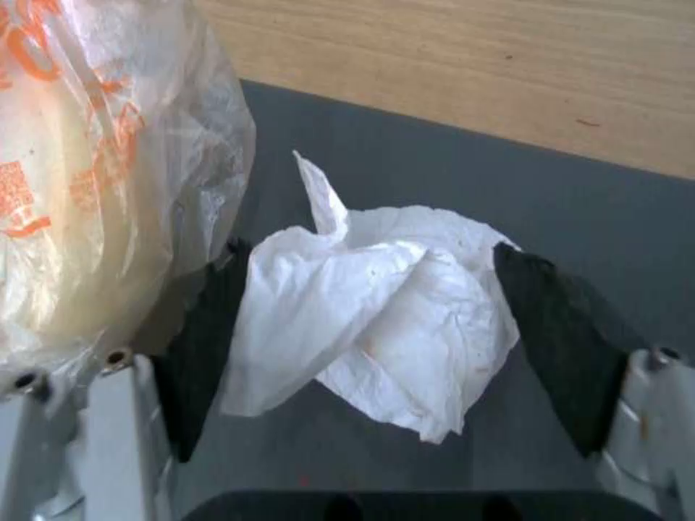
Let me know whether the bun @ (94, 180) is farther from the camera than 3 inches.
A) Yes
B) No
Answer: A
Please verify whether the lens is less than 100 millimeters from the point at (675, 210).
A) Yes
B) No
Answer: B
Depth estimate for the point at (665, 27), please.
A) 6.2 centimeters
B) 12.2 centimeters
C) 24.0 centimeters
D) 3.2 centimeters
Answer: C
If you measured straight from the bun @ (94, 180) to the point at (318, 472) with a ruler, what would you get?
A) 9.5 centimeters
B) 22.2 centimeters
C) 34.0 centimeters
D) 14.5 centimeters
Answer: A
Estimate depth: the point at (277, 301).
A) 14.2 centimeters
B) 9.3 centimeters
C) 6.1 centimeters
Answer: B
